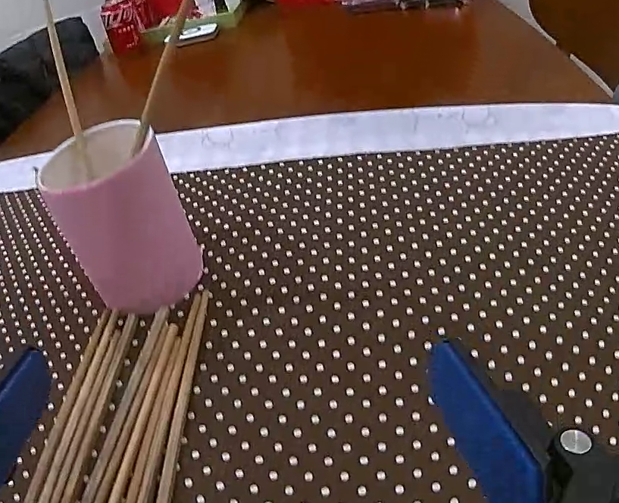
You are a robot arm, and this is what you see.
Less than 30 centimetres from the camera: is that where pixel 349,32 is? no
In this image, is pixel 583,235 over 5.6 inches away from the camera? yes
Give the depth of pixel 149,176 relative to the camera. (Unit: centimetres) 25.8 centimetres
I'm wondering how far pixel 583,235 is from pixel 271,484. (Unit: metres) 0.259 metres
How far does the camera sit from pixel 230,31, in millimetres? 792 millimetres
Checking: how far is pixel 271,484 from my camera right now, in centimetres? 21.0 centimetres
